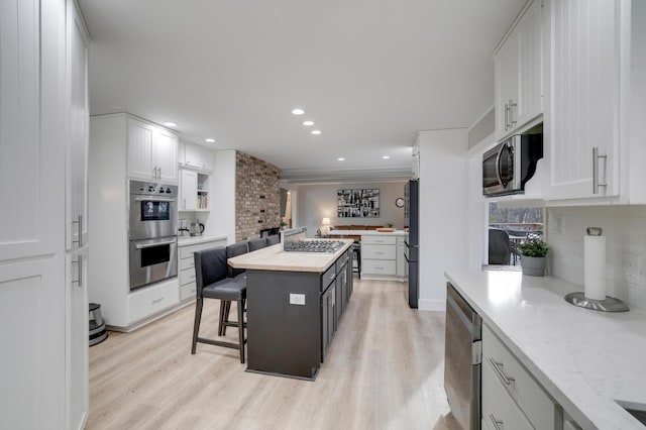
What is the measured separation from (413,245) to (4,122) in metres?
3.90

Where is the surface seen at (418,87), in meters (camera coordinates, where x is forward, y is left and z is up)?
(2.59, -0.84, 1.12)

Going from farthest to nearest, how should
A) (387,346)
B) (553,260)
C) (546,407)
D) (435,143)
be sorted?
(435,143)
(387,346)
(553,260)
(546,407)

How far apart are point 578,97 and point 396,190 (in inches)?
340

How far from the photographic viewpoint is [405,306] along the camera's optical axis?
162 inches

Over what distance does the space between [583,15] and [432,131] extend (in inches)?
114

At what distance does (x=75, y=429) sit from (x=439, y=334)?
301 cm

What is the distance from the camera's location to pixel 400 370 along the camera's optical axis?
2428 mm

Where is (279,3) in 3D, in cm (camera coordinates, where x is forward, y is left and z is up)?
(155, 23, 112)

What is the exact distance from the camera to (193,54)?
204cm

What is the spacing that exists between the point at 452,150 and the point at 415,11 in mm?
2600

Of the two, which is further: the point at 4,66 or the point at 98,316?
the point at 98,316

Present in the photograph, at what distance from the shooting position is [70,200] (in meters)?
1.42

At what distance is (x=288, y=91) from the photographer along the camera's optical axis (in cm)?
266

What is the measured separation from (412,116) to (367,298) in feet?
8.79

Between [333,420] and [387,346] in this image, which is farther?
[387,346]

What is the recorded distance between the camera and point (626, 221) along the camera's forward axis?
1269mm

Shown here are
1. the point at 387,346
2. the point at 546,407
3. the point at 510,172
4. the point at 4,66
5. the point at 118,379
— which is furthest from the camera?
the point at 387,346

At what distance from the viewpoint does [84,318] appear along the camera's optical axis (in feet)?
5.55

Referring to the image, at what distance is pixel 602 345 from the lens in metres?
0.91

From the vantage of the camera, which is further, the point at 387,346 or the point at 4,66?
the point at 387,346

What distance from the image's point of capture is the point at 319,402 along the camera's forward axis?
2023mm

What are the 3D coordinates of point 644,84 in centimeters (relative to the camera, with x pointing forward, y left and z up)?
(95, -104, 42)
